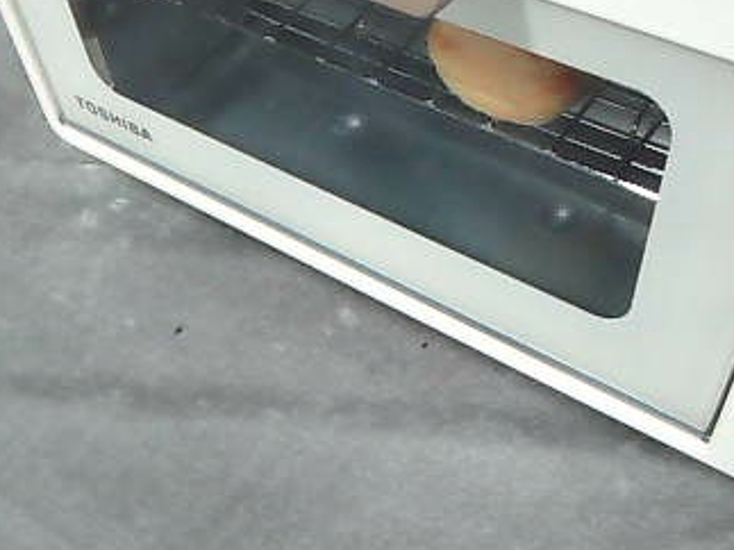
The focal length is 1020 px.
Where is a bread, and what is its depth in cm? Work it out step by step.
Position in the image: (507, 92)
Endpoints: (430, 54), (568, 106)
Size in the image = sqrt((568 - 430)^2 + (106 - 54)^2) = 147 px
Physical size: about 4.6 cm
Distance = focal length * physical size / size in the image = 1020 * 4.6 / 147 = 31.9 cm
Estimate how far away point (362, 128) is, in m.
0.427
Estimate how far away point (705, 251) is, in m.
0.264
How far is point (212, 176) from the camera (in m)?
0.404
